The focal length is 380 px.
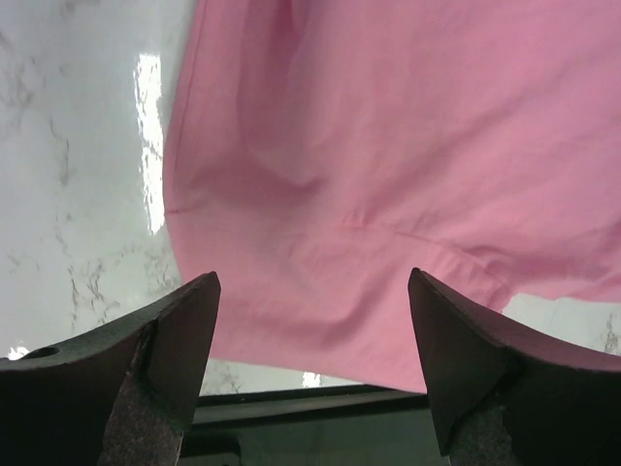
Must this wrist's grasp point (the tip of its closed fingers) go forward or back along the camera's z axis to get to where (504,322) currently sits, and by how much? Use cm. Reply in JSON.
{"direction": "back", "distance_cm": 5.6}

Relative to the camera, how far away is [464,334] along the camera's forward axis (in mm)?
94

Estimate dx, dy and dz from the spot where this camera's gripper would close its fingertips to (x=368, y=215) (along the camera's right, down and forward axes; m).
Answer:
(0.031, -0.030, 0.066)

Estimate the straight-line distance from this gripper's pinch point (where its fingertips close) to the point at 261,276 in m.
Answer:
0.074

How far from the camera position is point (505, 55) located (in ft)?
0.633

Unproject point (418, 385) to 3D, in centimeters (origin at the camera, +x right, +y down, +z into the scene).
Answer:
(7.6, 11.1, 27.8)

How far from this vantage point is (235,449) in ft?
0.869

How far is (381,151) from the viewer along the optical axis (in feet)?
0.662

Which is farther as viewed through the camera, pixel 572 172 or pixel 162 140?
pixel 572 172

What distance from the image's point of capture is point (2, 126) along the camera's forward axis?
0.161m

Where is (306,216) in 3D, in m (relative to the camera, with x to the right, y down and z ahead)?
(-0.005, -0.010, 0.207)

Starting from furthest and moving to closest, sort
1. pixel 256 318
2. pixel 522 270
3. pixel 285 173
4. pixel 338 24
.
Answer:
pixel 522 270 → pixel 256 318 → pixel 285 173 → pixel 338 24

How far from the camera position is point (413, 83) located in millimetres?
191

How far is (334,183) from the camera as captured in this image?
0.667ft

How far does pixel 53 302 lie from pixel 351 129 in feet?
0.588

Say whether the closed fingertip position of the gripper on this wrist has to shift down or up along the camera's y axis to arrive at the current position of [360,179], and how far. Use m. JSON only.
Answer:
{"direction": "up", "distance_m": 0.049}

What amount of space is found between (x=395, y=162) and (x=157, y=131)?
12.1cm

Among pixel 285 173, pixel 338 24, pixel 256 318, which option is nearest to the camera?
pixel 338 24

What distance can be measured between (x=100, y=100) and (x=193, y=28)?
0.051 metres

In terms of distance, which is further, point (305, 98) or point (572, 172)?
point (572, 172)

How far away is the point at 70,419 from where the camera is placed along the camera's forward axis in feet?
0.197

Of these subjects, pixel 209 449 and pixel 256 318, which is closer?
pixel 256 318

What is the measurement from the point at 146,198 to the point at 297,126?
0.082m

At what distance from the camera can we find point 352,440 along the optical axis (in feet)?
0.943

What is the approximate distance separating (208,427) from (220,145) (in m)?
0.191

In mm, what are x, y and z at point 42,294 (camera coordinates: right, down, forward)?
(-141, 31, 194)

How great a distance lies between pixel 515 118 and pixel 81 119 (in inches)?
8.60
